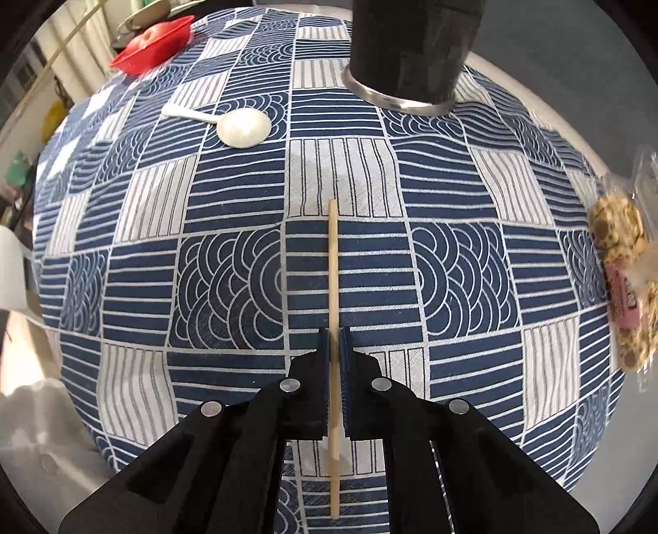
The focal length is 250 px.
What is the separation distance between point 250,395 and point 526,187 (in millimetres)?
244

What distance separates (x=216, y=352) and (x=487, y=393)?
15.5 centimetres

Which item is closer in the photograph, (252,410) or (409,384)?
(252,410)

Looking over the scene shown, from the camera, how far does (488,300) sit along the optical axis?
128 millimetres

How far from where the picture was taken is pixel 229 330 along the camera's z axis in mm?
127

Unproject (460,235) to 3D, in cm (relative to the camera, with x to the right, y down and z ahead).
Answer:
(8.1, -2.3, 13.9)

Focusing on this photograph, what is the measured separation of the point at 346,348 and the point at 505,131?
24.0 cm

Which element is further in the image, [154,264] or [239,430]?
[154,264]

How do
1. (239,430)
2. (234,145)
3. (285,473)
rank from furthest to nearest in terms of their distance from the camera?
1. (234,145)
2. (285,473)
3. (239,430)

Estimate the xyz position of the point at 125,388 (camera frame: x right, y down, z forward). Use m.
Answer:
(-0.136, 0.078, 0.116)

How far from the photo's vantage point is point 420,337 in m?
0.124

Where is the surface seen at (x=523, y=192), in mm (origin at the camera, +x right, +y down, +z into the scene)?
(154, -63, 149)

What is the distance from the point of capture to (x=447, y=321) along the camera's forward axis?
0.126m

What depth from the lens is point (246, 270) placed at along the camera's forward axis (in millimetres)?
136

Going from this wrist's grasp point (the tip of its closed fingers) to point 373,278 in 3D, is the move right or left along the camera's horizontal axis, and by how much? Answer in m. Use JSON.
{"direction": "right", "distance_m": 0.023}

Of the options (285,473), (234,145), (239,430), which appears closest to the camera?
(239,430)

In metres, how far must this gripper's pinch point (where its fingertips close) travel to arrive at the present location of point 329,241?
0.055

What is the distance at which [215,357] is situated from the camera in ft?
0.404

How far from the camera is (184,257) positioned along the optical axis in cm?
14.0

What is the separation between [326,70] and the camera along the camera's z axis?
7.57 inches

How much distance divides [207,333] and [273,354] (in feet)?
0.131

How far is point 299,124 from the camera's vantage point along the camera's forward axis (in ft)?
0.548

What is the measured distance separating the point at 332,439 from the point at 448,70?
26.5 centimetres

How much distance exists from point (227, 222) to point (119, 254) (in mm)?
97

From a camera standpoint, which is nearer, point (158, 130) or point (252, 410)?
point (252, 410)

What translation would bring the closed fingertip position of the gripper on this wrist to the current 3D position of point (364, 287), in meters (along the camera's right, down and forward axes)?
(0.018, -0.029, 0.003)

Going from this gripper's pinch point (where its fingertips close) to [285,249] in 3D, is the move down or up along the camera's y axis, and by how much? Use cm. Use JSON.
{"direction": "up", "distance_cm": 5.0}
